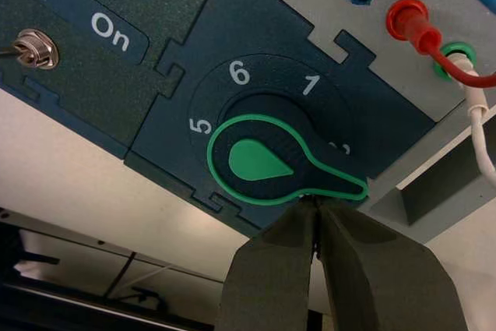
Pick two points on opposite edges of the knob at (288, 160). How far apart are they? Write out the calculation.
Real size ≈ 3.9 cm
Edges: (248, 202), (316, 133)
Size in pixels = √((316 - 248)² + (202 - 133)²) = 97 px
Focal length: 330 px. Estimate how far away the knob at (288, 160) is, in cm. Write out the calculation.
Distance = focal length × real size / size in pixels = 330 × 3.9 / 97 = 13.3 cm
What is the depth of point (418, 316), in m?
0.070
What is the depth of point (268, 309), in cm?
6.9
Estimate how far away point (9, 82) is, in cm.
14.8
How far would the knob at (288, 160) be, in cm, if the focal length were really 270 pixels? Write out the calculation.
Distance = focal length × real size / size in pixels = 270 × 3.9 / 97 = 10.9 cm
